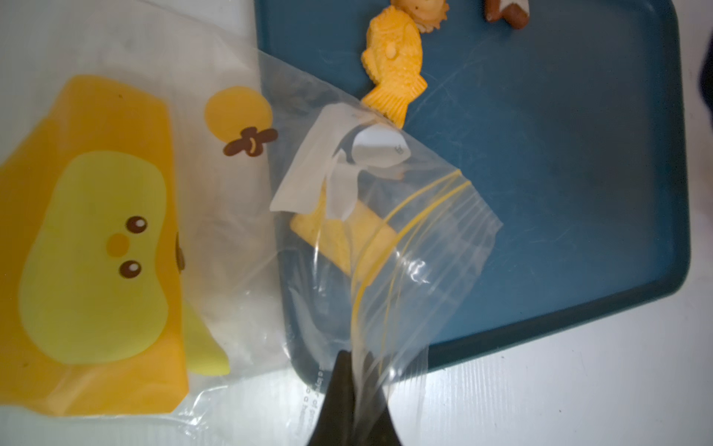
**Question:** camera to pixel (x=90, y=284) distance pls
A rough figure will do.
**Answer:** About 8cm.

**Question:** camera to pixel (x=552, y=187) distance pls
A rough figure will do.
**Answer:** About 20cm.

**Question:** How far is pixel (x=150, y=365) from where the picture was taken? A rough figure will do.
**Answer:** About 9cm.

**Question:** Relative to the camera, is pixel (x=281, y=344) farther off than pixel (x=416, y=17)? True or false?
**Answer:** False.

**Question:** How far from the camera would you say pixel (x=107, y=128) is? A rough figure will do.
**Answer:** About 9cm.

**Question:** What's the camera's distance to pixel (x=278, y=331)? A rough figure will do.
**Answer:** About 13cm.

